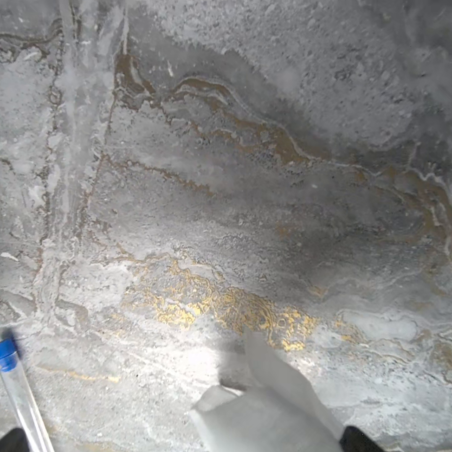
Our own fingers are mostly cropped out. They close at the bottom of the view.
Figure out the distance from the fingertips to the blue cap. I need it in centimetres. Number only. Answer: 18.7
